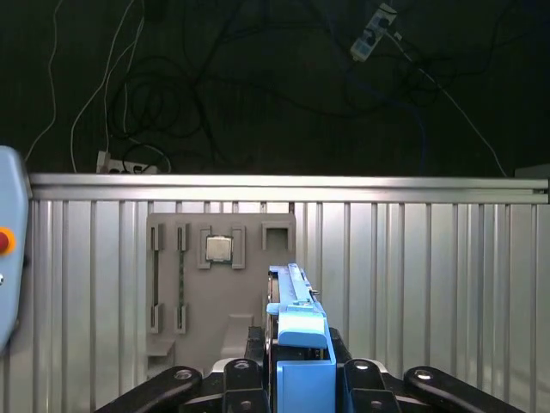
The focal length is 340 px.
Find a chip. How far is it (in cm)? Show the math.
Location: (218, 249)
Opposite edges: (206, 249), (231, 249)
Span in the image = 231 - 206 = 25 px
Real span: about 3.4 cm
Depth = focal length * real span / span in the image = 340 * 3.4 / 25 = 46.2 cm
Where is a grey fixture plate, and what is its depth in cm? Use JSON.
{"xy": [218, 292], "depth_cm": 47.0}
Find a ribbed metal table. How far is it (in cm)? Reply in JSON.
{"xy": [430, 276], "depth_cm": 48.8}
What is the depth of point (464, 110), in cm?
132.6
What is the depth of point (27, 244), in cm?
46.6
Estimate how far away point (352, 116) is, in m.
1.312
